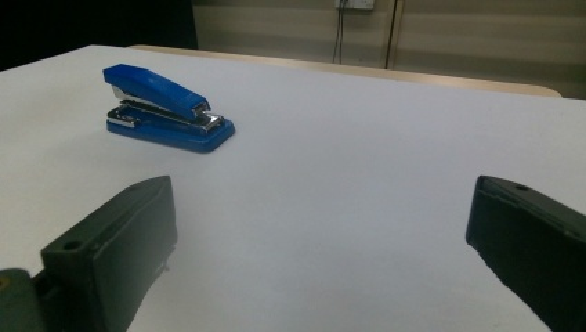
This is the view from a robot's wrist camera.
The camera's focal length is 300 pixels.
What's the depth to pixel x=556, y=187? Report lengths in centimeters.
That's 21.2 cm.
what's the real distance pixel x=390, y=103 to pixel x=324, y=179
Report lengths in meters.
Close to 0.157 m.
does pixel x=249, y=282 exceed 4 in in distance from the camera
yes
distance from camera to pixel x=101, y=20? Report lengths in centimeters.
Depth: 92.2 cm.
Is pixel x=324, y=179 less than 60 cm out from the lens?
yes
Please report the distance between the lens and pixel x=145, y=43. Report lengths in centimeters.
It's about 108.9 cm away.
